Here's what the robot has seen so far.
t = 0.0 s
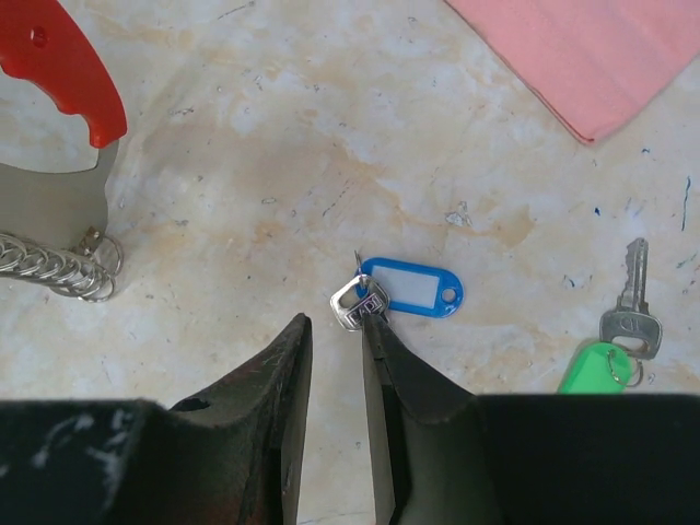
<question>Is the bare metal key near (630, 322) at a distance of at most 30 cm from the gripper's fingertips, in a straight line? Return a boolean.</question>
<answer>True</answer>
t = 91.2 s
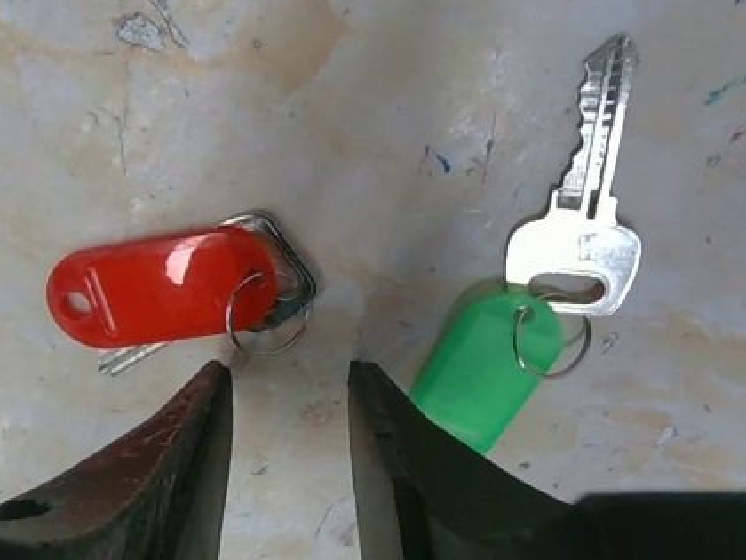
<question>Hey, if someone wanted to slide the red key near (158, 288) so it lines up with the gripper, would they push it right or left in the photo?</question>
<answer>right</answer>
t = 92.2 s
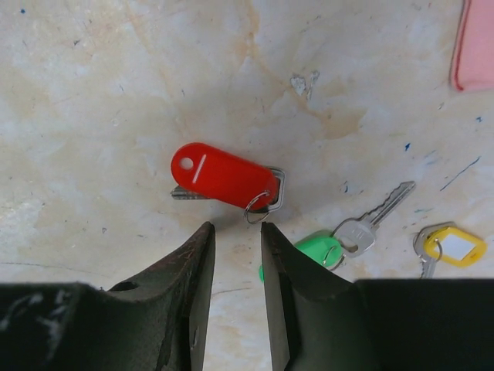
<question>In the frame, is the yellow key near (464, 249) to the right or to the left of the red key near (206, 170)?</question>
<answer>right</answer>
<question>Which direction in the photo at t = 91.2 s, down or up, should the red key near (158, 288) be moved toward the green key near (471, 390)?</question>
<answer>down</answer>
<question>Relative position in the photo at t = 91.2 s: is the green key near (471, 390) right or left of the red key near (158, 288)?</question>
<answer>right</answer>
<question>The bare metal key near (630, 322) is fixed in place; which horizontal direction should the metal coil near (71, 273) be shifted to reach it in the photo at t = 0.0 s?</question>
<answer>right</answer>
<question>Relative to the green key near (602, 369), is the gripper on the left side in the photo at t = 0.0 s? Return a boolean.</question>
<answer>True</answer>
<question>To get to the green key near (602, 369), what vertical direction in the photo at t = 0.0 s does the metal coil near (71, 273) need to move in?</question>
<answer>down</answer>
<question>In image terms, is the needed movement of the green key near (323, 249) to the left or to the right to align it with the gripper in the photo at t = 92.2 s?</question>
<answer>left</answer>
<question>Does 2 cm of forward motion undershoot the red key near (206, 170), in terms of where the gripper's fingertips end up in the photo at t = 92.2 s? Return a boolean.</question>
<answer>False</answer>
